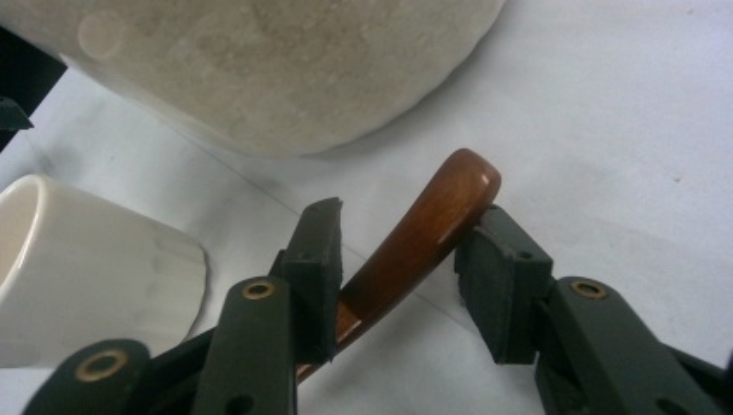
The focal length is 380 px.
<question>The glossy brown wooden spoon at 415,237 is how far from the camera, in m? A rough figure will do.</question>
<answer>0.09</answer>
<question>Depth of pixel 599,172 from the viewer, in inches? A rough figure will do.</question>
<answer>4</answer>
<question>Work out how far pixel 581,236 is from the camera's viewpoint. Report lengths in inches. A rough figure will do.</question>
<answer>4</answer>
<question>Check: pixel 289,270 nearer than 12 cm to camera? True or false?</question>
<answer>True.</answer>
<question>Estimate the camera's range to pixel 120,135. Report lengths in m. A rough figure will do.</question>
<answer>0.29</answer>
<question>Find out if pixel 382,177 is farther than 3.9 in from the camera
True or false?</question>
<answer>True.</answer>
